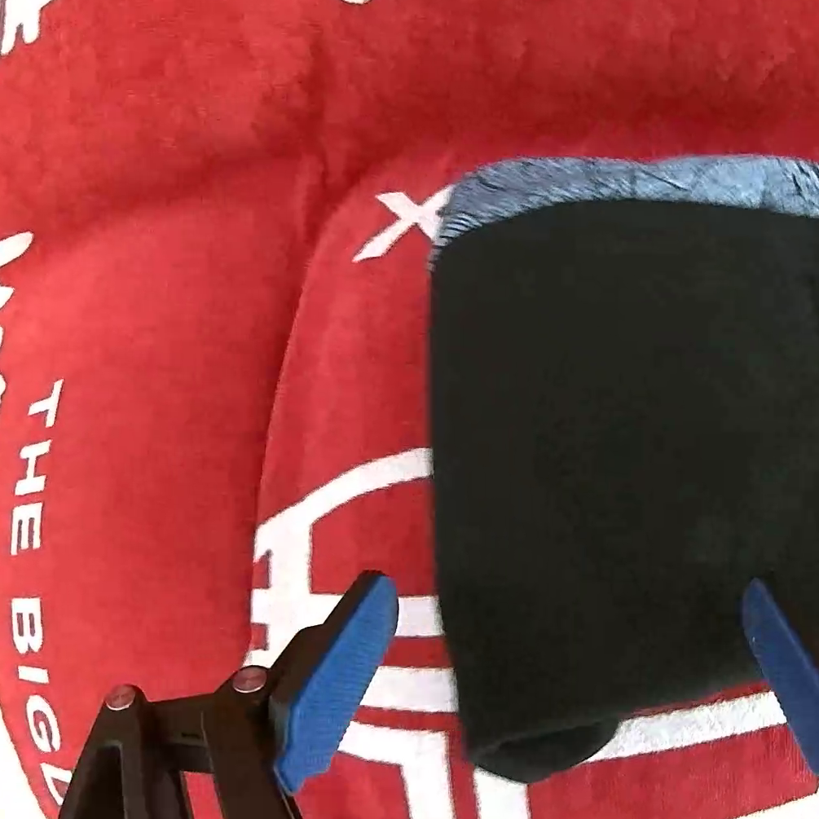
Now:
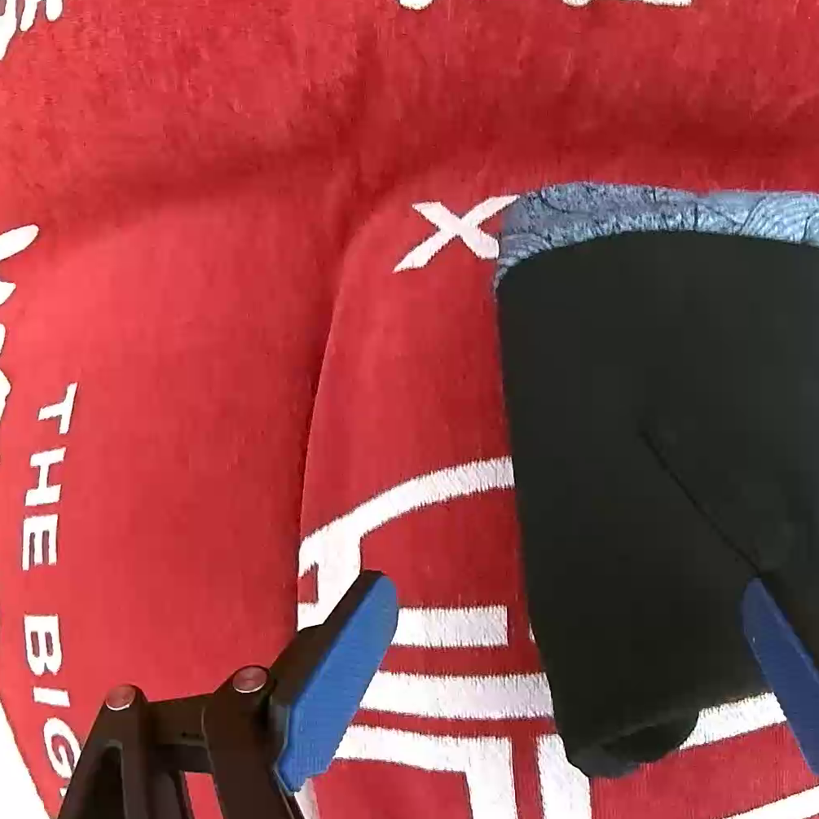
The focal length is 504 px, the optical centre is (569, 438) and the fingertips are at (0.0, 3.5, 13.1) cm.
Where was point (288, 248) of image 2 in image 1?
[260, 246]
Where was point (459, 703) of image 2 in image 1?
[395, 694]
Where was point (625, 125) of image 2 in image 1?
[587, 104]
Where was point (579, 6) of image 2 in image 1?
out of view
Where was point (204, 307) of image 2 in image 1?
[178, 305]
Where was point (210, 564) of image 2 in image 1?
[175, 550]
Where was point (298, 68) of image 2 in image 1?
[255, 71]
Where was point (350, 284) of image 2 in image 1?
[313, 277]
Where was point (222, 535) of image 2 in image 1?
[187, 523]
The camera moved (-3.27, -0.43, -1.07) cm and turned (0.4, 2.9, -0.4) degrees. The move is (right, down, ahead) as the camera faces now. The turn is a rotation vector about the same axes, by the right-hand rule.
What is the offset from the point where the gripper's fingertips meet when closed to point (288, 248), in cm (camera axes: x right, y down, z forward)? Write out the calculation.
In image 1: (260, 246)
Lens distortion: too large to triangulate
Depth: about 23.8 cm
Right of the camera: about -15.9 cm
Down from the camera: about -10.7 cm
Offset = (right, down, depth) - fingertips = (-15.9, -10.7, 23.8) - (0.0, 3.5, 13.1) = (-15.9, -14.2, 10.7) cm
Would the fingertips close on that exact spot? no
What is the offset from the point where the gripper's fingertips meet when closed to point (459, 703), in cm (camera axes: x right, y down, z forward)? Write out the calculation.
In image 1: (395, 694)
Lens distortion: too large to triangulate
Depth: about 17.5 cm
Right of the camera: about -4.3 cm
Down from the camera: about 10.4 cm
Offset = (right, down, depth) - fingertips = (-4.3, 10.4, 17.5) - (0.0, 3.5, 13.1) = (-4.3, 6.9, 4.4) cm
Would the fingertips close on that exact spot? no
